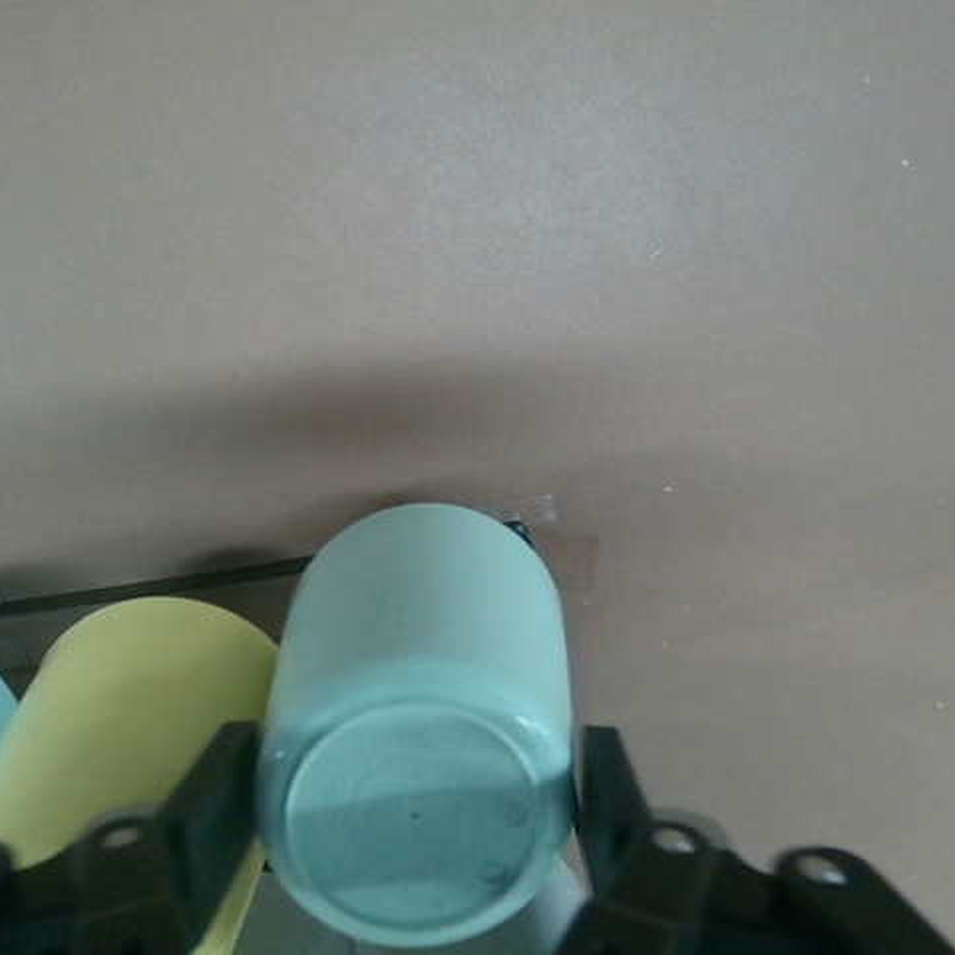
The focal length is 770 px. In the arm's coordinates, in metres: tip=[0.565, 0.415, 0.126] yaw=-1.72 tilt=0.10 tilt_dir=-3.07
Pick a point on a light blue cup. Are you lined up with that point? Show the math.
Light blue cup: at (416, 790)
Where the gripper would land: (425, 760)
Error right in the picture: about 0.000 m
Error up in the picture: about 0.014 m, after correcting for the viewing angle (in raw pixels, the point is below the landing spot)
Picture right, in the arm's axes = (cos(yaw), sin(yaw)) = (cos(-1.72), sin(-1.72)) = (-0.149, -0.989)
Picture up, in the arm's axes = (-sin(yaw), cos(yaw)) = (0.989, -0.149)
Move = error right * picture right + error up * picture up = 0.000 * (-0.149, -0.989) + 0.014 * (0.989, -0.149) = (0.014, -0.002) m
Goal = tip + move = (0.565, 0.415) + (0.014, -0.002) = (0.579, 0.413) m
Length of the move = sqrt(0.014^2 + (-0.002)^2) = 0.014 m
Lined up (within 0.02 m)? 0.014 < 0.02, so yes
